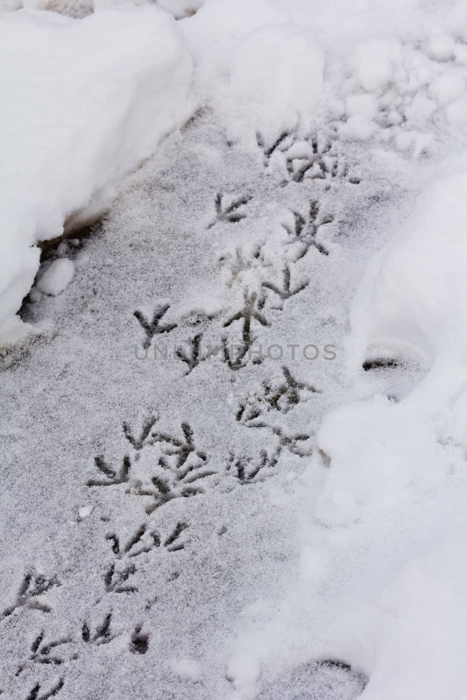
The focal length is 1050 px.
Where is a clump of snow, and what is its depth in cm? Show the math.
Position in the image: (274, 82)
Endpoints: (239, 139), (302, 30)
Size in the image = sqrt((302 - 239)^2 + (139 - 30)^2) = 126 px
Real size ≈ 15.8 cm
Depth = focal length * real size / size in the image = 1050 * 15.8 / 126 = 131.7 cm
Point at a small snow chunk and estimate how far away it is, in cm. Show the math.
Position in the image: (375, 63)
Endpoints: (362, 87), (388, 41)
Size in the image = sqrt((388 - 362)^2 + (87 - 41)^2) = 53 px
Real size ≈ 6.6 cm
Depth = focal length * real size / size in the image = 1050 * 6.6 / 53 = 130.8 cm
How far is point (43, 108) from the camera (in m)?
1.192
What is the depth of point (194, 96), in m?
1.330
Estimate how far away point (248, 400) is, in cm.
114.7
